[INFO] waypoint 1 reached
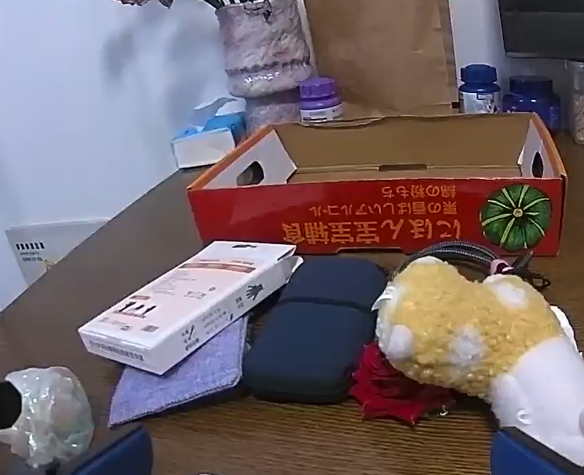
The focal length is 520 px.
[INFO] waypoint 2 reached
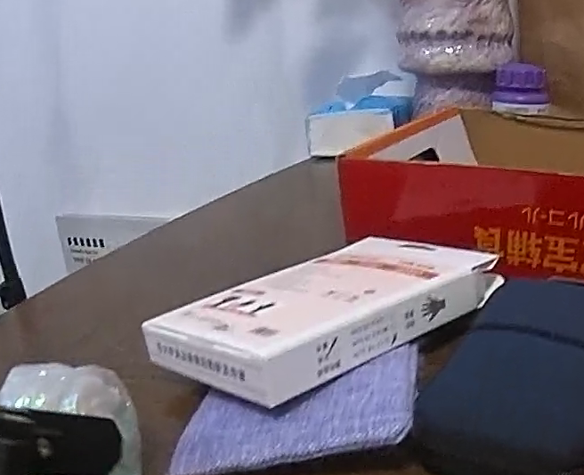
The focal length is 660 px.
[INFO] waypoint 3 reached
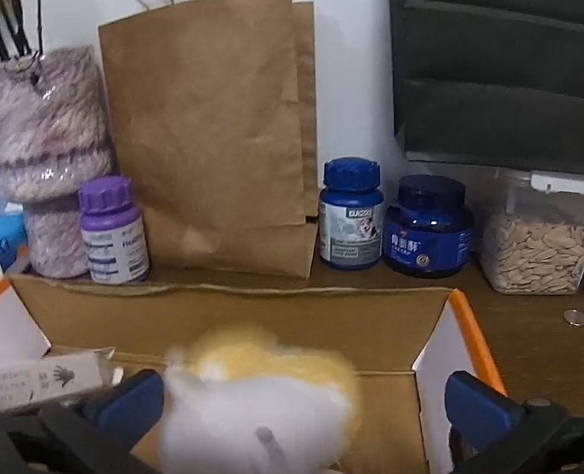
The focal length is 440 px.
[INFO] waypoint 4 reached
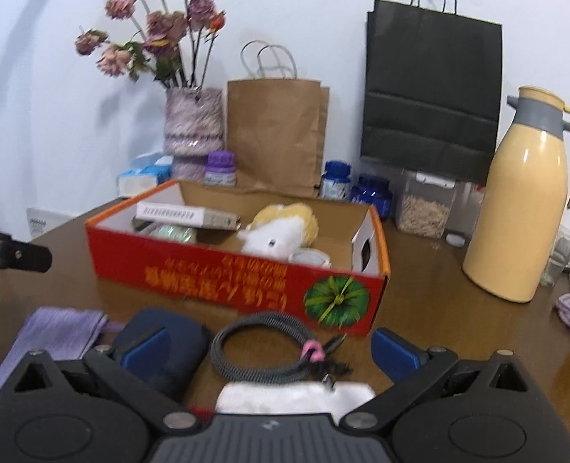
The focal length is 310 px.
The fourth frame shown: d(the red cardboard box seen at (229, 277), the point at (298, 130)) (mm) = 395
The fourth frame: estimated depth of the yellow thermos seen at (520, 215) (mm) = 333
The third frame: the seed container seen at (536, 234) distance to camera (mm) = 349
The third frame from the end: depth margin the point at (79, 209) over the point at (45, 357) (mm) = 974
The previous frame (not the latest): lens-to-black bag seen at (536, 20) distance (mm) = 275
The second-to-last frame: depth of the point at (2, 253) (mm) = 408
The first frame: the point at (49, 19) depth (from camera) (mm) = 972
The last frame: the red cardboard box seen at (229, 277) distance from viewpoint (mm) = 281
